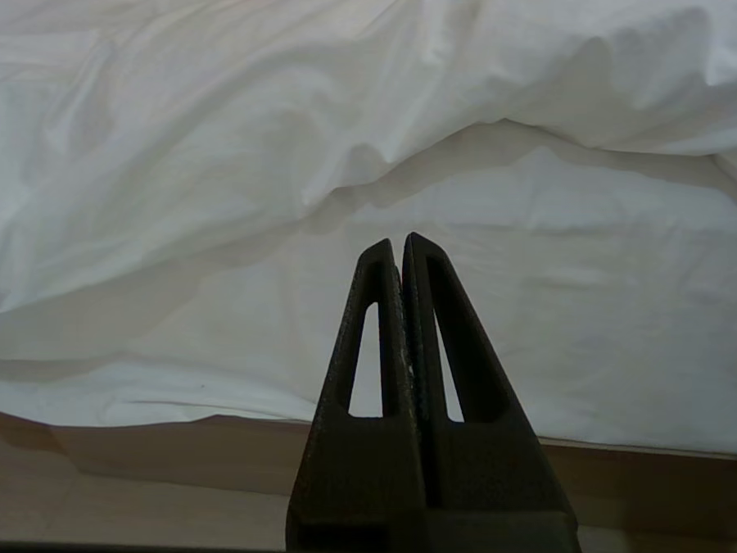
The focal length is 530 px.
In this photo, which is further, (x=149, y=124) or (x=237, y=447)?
(x=237, y=447)

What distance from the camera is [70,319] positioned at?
49.5 centimetres

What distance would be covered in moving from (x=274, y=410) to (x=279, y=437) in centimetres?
16.0

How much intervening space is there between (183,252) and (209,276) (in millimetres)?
57

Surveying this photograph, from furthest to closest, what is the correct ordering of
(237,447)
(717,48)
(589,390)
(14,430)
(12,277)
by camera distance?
(14,430) > (237,447) > (589,390) > (12,277) > (717,48)

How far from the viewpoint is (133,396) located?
51.3 centimetres

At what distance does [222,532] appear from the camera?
0.738 meters

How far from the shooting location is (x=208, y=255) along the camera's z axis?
427 mm

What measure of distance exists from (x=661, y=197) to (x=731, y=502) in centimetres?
44.4

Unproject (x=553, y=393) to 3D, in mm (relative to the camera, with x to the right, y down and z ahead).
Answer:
(154, 98, 449)

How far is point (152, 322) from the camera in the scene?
1.590ft

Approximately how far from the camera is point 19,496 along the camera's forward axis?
30.30 inches

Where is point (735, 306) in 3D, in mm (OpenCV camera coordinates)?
(262, 22, 386)

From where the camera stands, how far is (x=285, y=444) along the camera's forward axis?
65.4cm

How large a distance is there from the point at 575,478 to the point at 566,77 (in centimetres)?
46.2

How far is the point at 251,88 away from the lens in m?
0.341

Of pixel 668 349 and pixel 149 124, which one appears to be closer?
pixel 149 124

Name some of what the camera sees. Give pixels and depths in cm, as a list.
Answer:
- sheet [564,304]: 40.7 cm
